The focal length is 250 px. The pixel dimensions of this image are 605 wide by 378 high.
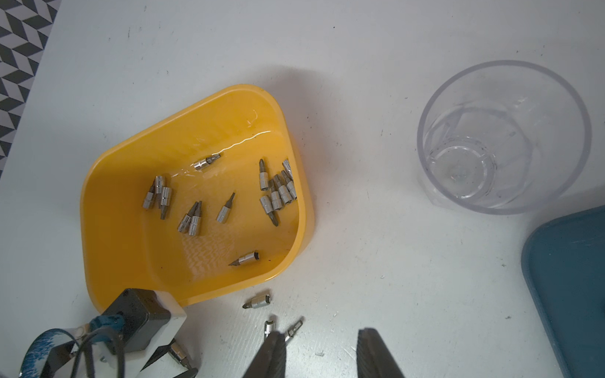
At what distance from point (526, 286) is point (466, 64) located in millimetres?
187

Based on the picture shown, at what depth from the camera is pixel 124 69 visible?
36.7 centimetres

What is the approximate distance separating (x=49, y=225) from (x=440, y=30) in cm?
56.7

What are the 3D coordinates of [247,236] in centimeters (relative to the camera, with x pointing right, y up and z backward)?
(-5.9, -4.8, -26.7)

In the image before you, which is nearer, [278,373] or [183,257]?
[278,373]

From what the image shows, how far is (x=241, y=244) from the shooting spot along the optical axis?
10.51 inches

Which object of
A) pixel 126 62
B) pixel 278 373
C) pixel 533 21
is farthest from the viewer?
pixel 126 62

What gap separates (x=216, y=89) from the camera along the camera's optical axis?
0.312m

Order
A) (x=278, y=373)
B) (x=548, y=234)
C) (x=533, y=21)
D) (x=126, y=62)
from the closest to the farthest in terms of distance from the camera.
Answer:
(x=278, y=373), (x=548, y=234), (x=533, y=21), (x=126, y=62)

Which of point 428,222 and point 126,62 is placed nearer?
point 428,222

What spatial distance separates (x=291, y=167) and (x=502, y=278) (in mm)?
192

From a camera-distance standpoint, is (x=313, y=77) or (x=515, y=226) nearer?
(x=515, y=226)

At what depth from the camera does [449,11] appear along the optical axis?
24.9 cm

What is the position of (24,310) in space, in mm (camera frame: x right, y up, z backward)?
(-414, -168, -355)

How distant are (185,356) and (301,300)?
148mm

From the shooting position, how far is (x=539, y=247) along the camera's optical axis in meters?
0.200

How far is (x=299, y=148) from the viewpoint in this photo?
269 mm

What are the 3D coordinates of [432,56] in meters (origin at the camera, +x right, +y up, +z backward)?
(0.126, 0.120, -0.247)

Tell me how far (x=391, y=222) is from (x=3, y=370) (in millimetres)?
577

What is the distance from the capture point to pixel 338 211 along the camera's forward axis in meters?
0.248

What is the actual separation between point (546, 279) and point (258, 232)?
9.75 inches

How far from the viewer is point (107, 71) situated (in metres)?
0.378

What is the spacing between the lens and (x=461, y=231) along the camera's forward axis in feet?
0.717
